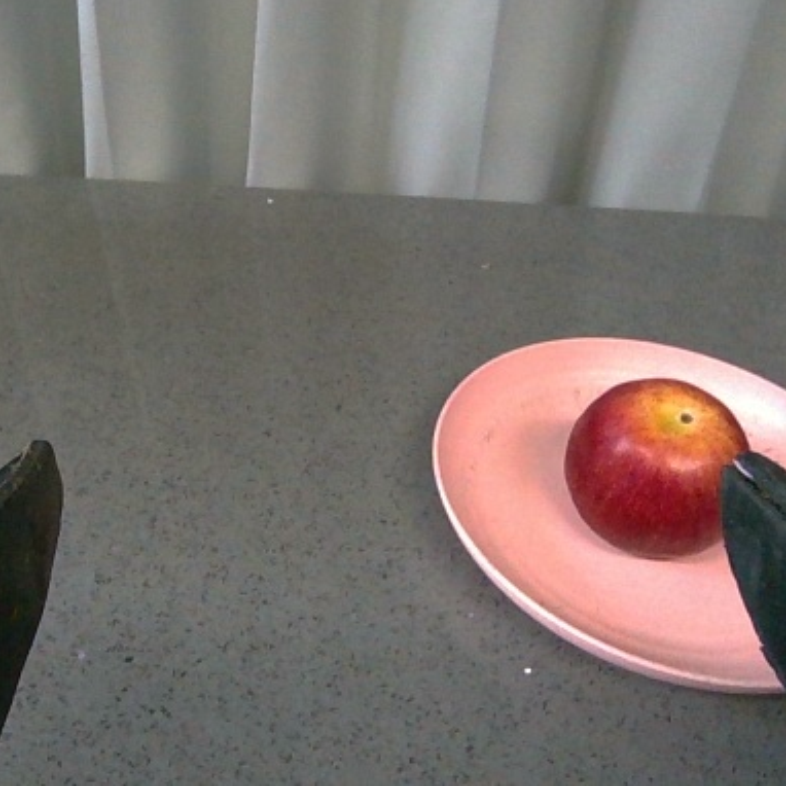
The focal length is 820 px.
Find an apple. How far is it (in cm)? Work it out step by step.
Pixel: (649, 447)
Opposite edges: (625, 551), (677, 382)
Size in pixels = sqrt((677 - 625)**2 + (551 - 382)**2) = 177 px
Physical size ~ 8.0 cm
Depth = focal length * physical size / size in pixels = 820 * 8.0 / 177 = 37.1 cm
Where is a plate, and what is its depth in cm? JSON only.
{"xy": [626, 622], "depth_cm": 35.5}
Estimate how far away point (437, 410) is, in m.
0.483
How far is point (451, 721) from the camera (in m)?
0.320
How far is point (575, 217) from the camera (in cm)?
70.4
